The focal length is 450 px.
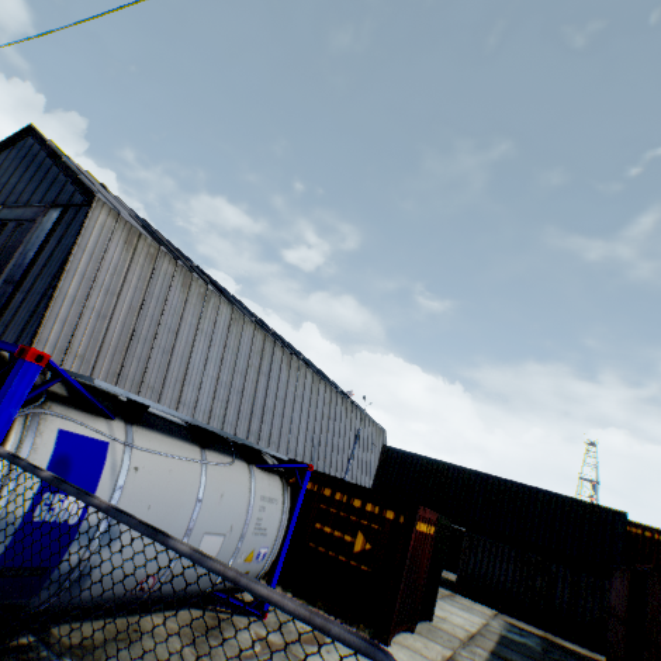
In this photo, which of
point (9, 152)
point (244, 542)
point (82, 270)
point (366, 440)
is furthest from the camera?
point (366, 440)

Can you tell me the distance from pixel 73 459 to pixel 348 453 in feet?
143

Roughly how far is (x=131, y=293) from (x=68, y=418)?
18458 mm

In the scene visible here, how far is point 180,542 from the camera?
8.39ft

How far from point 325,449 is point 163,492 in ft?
120

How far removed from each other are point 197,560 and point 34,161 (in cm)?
3102

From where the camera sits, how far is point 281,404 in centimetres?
3517

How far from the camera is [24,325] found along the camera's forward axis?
18.8 m

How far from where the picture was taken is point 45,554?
5.00 meters

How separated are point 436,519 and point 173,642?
27.4 feet

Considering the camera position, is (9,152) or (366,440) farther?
(366,440)

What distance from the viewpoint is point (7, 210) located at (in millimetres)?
23939

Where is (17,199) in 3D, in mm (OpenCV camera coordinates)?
(-17648, -7430, 24468)

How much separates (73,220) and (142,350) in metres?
7.10

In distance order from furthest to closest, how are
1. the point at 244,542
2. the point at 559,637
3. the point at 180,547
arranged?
the point at 559,637 > the point at 244,542 > the point at 180,547

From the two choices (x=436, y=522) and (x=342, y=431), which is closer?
(x=436, y=522)

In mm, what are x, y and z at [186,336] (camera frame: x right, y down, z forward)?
(-8253, 337, 25564)

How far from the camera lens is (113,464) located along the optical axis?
564cm

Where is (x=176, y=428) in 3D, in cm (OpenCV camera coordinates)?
(-245, 155, 717)

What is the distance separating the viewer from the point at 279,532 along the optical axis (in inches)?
365

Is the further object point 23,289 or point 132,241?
point 132,241

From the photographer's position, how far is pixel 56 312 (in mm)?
18356

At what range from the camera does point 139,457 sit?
6073 mm
